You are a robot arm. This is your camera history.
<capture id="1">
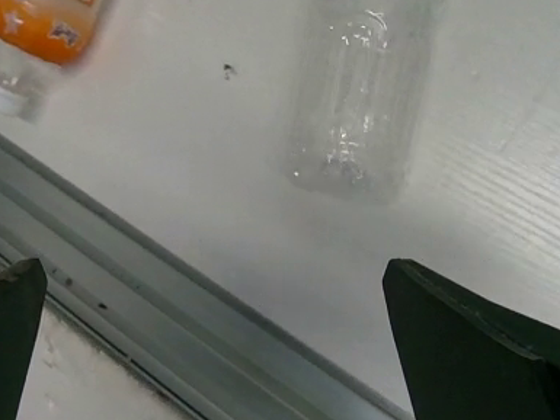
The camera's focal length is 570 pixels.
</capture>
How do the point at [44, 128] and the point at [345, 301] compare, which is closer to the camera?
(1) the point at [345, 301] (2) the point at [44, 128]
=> 1
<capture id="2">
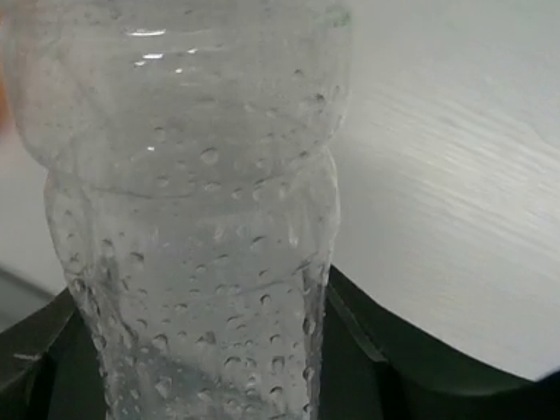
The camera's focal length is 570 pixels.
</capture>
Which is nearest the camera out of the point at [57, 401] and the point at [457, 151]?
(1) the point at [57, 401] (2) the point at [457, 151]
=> 1
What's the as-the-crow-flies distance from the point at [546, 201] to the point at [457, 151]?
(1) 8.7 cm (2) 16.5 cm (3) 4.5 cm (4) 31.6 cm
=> 3
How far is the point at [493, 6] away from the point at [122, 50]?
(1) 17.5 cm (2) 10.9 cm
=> 1
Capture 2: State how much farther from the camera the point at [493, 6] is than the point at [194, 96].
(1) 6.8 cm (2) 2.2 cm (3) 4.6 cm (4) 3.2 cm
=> 3
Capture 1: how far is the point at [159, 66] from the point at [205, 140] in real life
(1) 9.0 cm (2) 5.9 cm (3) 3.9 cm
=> 2
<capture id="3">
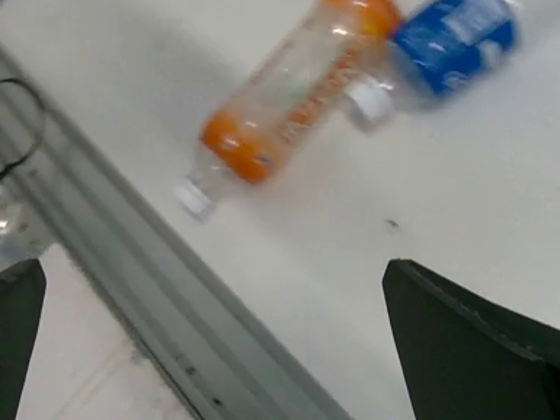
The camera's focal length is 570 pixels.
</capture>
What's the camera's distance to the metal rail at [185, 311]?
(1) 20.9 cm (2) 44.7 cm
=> 2
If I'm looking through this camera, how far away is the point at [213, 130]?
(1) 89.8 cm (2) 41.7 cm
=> 2
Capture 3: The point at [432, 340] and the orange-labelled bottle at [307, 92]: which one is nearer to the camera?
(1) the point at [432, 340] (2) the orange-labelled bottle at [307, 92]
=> 1
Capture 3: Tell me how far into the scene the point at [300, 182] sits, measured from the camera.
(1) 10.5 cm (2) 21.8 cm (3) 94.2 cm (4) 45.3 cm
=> 4
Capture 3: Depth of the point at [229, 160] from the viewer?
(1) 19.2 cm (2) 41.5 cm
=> 2
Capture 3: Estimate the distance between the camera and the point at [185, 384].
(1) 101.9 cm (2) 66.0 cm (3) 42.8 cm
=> 3
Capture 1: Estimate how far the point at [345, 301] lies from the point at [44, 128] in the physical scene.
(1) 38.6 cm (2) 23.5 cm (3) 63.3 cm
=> 2
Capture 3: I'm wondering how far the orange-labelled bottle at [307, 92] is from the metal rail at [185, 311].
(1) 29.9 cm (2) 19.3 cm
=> 2
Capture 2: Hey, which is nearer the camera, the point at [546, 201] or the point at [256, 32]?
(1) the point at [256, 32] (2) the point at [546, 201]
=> 1
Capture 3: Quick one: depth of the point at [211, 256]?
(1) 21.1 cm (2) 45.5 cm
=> 2
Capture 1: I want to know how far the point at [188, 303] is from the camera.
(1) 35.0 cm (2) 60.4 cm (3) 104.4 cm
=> 1
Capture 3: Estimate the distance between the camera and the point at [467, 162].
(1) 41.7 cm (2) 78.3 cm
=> 1
